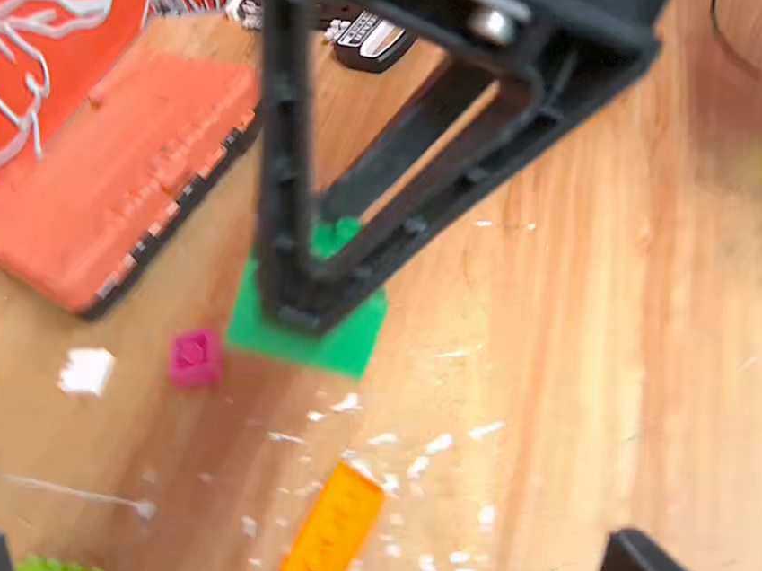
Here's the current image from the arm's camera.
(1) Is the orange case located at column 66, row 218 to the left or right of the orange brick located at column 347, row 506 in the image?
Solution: left
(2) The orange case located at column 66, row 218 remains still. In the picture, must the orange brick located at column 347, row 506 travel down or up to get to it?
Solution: up
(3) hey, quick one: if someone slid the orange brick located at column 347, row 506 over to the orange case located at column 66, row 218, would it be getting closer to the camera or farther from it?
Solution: farther
